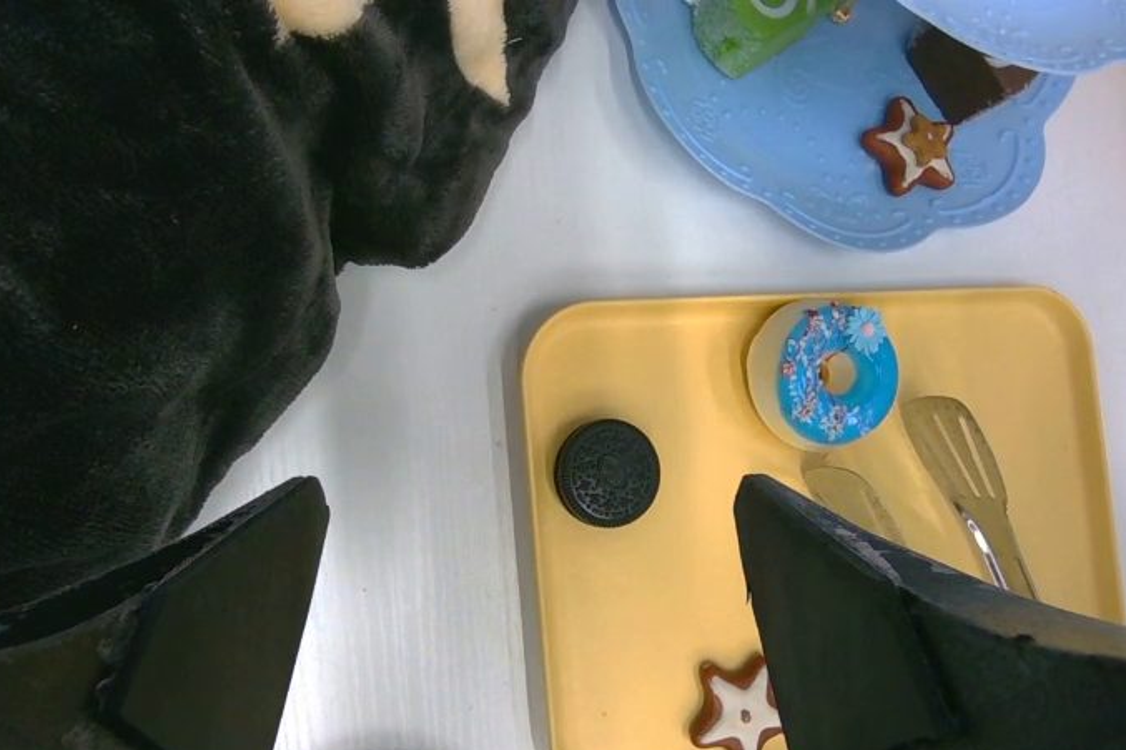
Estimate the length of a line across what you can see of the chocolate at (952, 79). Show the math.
Real span ≈ 5.0 cm
Edge pixels: (909, 60), (1002, 101)
Span in the image = √((1002 − 909)² + (101 − 60)²) = 102 px
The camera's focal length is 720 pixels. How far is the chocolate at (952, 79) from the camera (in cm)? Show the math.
Depth = focal length × real span / span in the image = 720 × 5.0 / 102 = 35.3 cm
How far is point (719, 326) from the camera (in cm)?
33.6
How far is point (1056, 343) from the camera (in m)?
0.381
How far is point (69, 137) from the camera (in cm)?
13.3
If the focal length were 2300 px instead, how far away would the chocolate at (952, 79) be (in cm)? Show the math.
Depth = focal length × real span / span in the image = 2300 × 5.0 / 102 = 112.7 cm
